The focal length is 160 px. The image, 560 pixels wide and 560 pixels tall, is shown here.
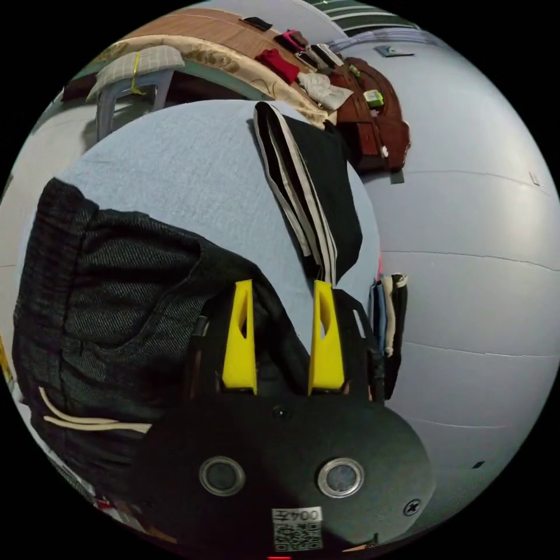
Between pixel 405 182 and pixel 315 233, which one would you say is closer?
pixel 315 233

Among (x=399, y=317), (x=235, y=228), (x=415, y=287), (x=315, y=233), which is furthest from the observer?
(x=415, y=287)

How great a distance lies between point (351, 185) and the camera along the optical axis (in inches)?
21.03

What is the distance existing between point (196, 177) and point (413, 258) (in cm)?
126.0

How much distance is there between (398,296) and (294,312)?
23.95 inches

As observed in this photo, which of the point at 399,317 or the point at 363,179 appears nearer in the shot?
the point at 399,317

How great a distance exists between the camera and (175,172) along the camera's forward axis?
14.6 cm

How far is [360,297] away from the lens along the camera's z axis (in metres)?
0.681

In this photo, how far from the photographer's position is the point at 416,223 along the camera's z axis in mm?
869

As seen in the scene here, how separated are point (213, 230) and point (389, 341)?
31.92 inches

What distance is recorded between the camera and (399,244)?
3.196 feet

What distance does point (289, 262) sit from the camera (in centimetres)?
31.8

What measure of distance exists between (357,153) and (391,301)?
3.452ft

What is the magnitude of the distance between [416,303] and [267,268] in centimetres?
115.5

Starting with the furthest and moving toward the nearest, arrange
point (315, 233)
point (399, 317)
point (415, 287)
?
point (415, 287) → point (399, 317) → point (315, 233)

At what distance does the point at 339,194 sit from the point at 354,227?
12.0cm

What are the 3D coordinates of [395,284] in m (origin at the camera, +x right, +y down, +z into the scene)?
(0.523, -0.008, 0.667)

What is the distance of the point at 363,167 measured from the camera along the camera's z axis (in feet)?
3.202

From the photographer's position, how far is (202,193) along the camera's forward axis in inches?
7.01

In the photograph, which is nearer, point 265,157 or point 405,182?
point 265,157

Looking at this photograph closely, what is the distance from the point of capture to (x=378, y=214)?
1.057 meters

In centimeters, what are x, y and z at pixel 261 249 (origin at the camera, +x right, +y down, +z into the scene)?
(-3.6, -6.1, 26.4)

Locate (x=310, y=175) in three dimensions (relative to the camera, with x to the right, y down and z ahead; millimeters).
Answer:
(52, -212, 270)
